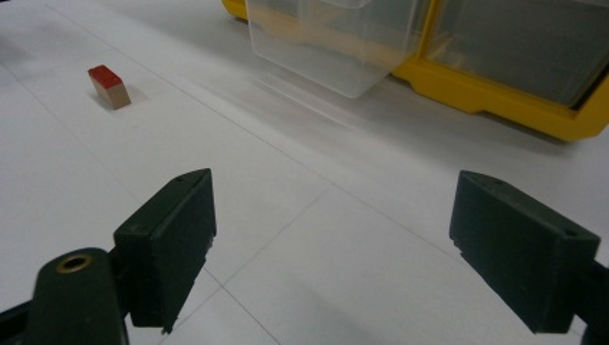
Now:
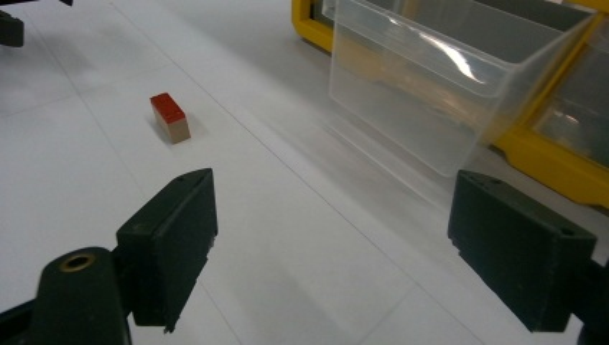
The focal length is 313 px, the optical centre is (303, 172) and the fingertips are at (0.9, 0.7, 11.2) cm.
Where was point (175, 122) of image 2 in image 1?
[113, 87]
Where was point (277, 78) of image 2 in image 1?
[212, 50]
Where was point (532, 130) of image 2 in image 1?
[426, 58]
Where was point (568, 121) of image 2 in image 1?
[452, 47]
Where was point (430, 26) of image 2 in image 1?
out of view
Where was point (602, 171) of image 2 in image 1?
[483, 83]
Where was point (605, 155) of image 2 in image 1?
[483, 70]
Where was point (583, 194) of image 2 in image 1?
[473, 104]
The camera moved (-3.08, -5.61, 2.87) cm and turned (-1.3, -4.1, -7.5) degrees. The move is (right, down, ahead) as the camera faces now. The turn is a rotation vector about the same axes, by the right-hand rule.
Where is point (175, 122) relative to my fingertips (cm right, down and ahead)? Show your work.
Same point in image 1: (113, 87)
Lens distortion: small
With the camera's turn undone = (113, 87) rotated by (1.3, 4.1, 7.5) degrees = (154, 61)
Shift in y = 61 - 122 = -61 px
Pixels from centre = 61 - 172 = -111 px
Depth = (focal length * move down - pixels from centre * move ahead) / shift = (313 * (-5.61) - (-111) * 2.87) / (-61) = (-1755.93 - (-318.57)) / (-61) = -1437.36 / (-61) = 23.6 cm
Right of the camera = (x - centre x) * depth / focal length = (175 - 303) * 23.6 / 313 = -9.7 cm
Down from the camera = (y - centre y) * depth / focal length = (122 - 172) * 23.6 / 313 = -3.8 cm
Offset = (right, down, depth) - fingertips = (-9.7, -3.8, 23.6) - (0.9, 0.7, 11.2) = (-10.6, -4.5, 12.4) cm
Between the fingers? no
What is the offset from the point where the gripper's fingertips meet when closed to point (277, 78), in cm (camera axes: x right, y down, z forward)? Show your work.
Same point in image 1: (212, 50)
Lens distortion: small
With the camera's turn undone = (212, 50) rotated by (1.3, 4.1, 7.5) degrees = (252, 34)
Shift in y = 34 - 78 = -44 px
Pixels from centre = 34 - 172 = -138 px
Depth = (focal length * move down - pixels from centre * move ahead) / shift = (313 * (-5.61) - (-138) * 2.87) / (-44) = (-1755.93 - (-396.06)) / (-44) = -1359.87 / (-44) = 30.9 cm
Right of the camera = (x - centre x) * depth / focal length = (277 - 303) * 30.9 / 313 = -2.6 cm
Down from the camera = (y - centre y) * depth / focal length = (78 - 172) * 30.9 / 313 = -9.3 cm
Offset = (right, down, depth) - fingertips = (-2.6, -9.3, 30.9) - (0.9, 0.7, 11.2) = (-3.5, -10.0, 19.7) cm
Between the fingers? no
